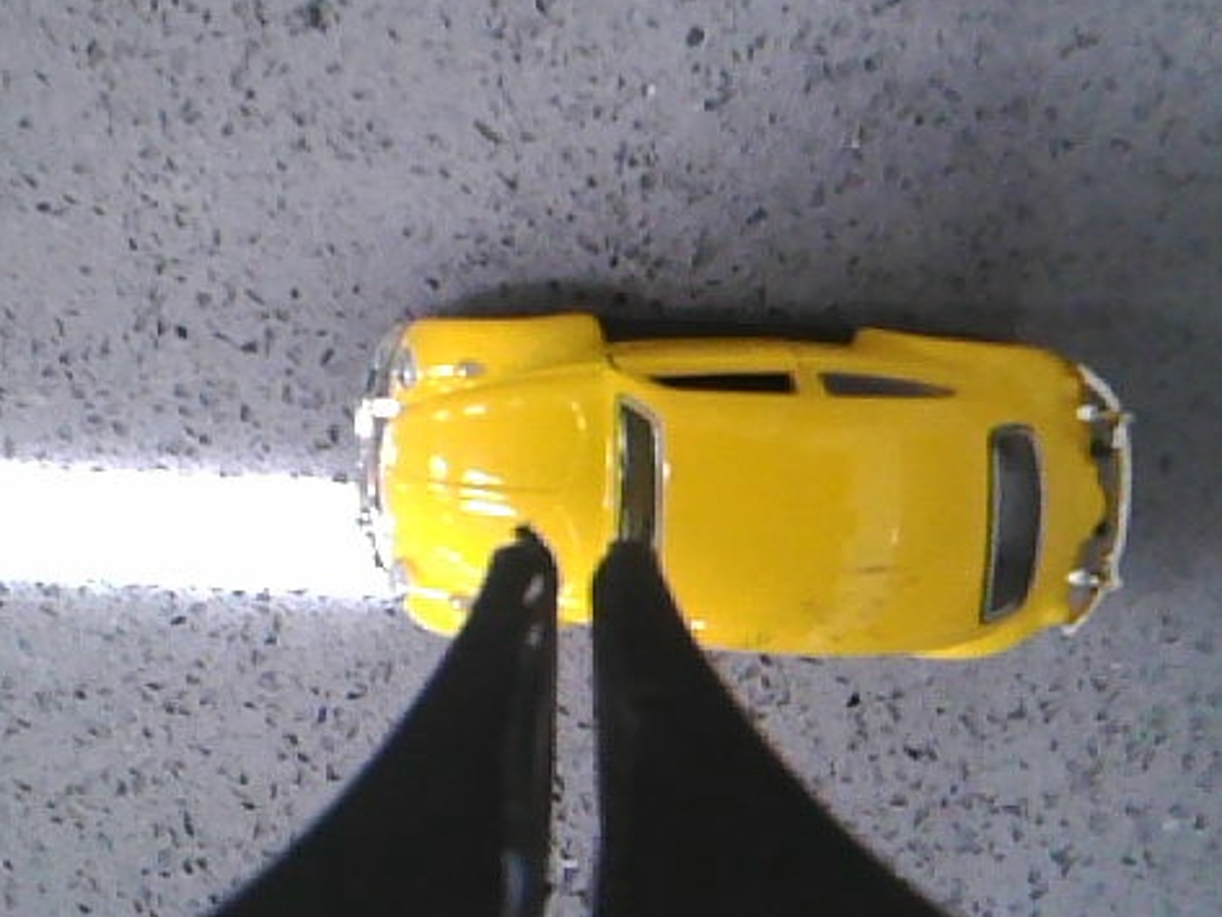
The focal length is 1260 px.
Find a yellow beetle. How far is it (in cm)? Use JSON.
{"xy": [881, 493], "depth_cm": 16.3}
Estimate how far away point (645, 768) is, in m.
0.078
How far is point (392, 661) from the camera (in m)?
0.204
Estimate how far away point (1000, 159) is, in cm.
19.8
